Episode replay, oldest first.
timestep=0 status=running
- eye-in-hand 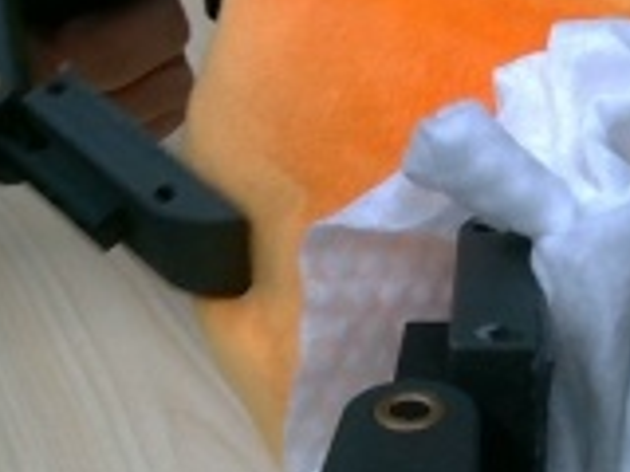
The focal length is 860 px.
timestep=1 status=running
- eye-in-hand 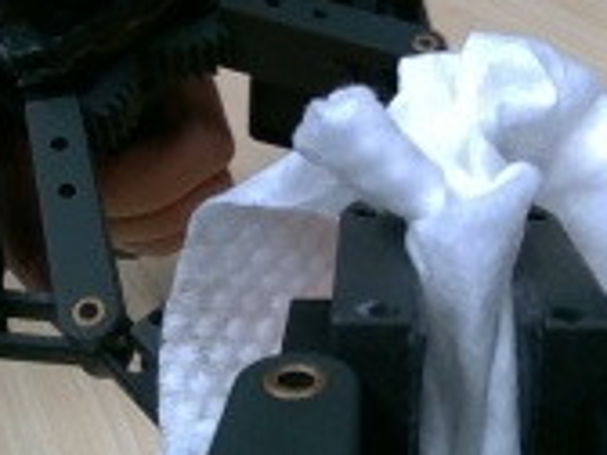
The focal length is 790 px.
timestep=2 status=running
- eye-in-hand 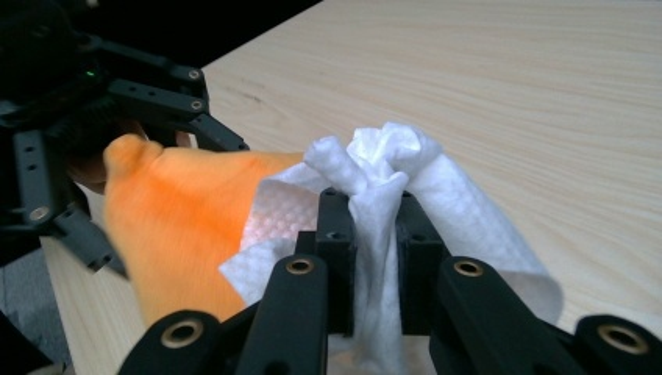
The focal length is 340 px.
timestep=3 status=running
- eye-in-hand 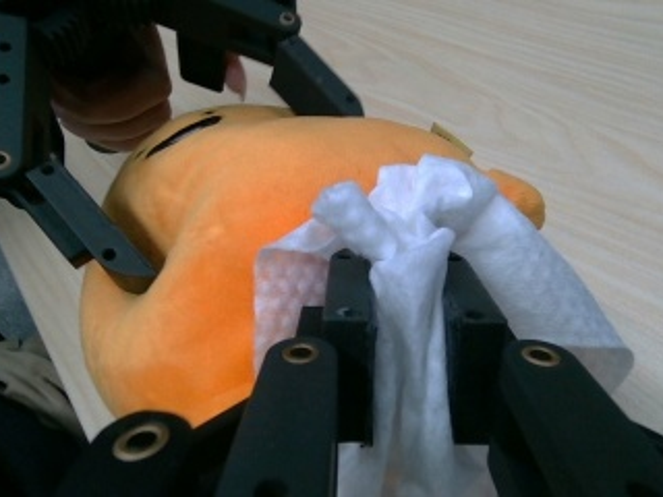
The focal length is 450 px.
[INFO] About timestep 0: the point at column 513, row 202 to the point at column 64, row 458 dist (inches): 8
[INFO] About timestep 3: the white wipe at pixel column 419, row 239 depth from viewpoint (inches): 4
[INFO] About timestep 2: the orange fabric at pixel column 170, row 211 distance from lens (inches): 5
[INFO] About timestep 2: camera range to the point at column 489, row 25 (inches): 16
